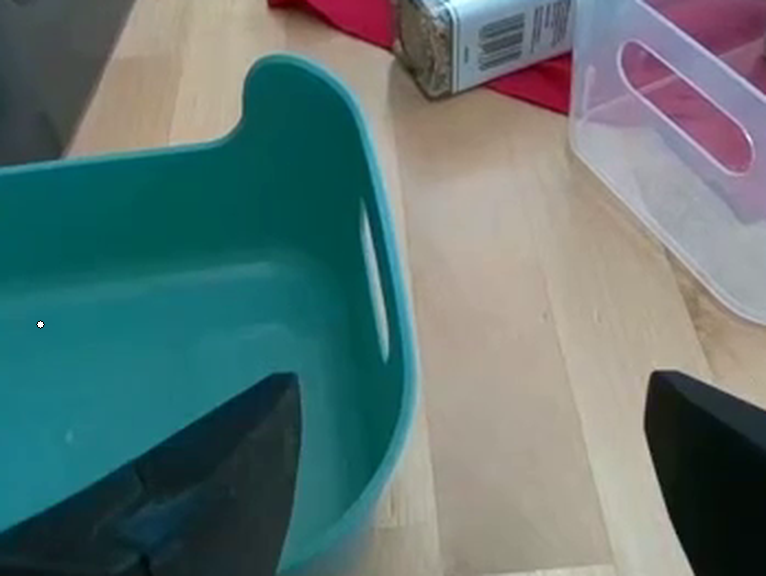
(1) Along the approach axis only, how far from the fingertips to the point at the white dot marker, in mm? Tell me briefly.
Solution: 127 mm more.
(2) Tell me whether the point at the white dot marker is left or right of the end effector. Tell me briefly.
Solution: Easy: left.
